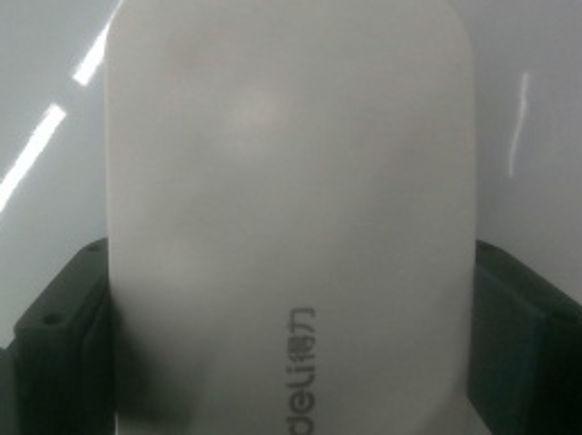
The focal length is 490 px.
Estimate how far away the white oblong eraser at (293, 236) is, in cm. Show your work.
Physical size ≈ 6.0 cm
Opposite edges: (109, 236), (474, 236)
Size in pixels = 474 − 109 = 365 px
Distance = focal length × physical size / size in pixels = 490 × 6.0 / 365 = 8.1 cm
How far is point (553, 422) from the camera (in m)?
0.065
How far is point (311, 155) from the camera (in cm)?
7.7
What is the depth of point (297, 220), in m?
0.078
